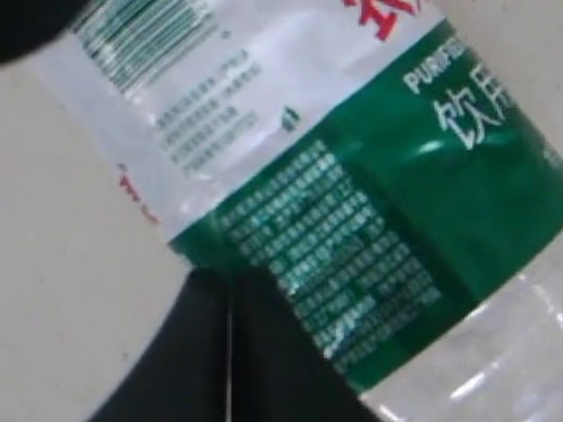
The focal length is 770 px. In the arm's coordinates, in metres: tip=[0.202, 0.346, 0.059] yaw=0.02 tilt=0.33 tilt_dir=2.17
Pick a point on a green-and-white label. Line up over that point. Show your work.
Green-and-white label: at (322, 138)
Where the gripper would land: (284, 235)
Offset right in the image ≈ 0.013 m
Offset up in the image ≈ 0.030 m
Image right, in the arm's axes = (cos(yaw), sin(yaw)) = (cos(0.02), sin(0.02)) = (1.000, 0.020)
Image up, in the arm's axes = (-sin(yaw), cos(yaw)) = (-0.020, 1.000)
Move = offset right · image right + offset up · image up = 0.013 · (1.000, 0.020) + 0.030 · (-0.020, 1.000) = (0.012, 0.030) m
Goal = tip + move = (0.202, 0.346) + (0.012, 0.030) = (0.214, 0.376) m
Length of the move = √(0.012² + 0.030²) = 0.032 m
Lined up before moving (within 0.02 m)? 0.032 ≥ 0.02, so no
